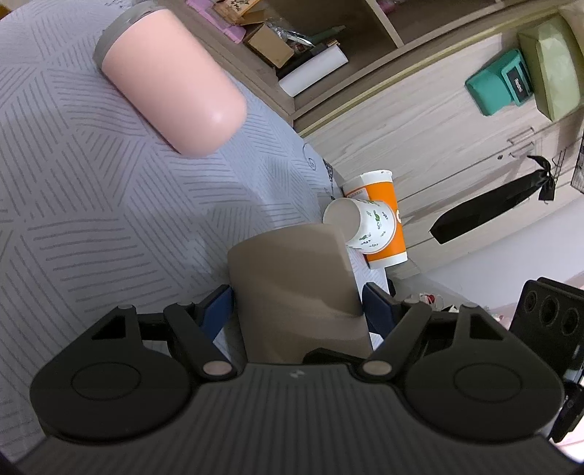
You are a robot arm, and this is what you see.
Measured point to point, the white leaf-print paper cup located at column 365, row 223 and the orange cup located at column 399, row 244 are 10.7 cm apart.
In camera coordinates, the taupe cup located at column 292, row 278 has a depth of 12.9 cm.
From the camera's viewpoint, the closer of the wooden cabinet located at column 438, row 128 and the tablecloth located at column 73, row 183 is the tablecloth.
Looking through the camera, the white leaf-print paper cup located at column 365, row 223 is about 30.3 cm away.
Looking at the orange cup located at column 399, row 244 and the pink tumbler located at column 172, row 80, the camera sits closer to the pink tumbler.
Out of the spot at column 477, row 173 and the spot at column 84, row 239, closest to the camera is the spot at column 84, row 239.
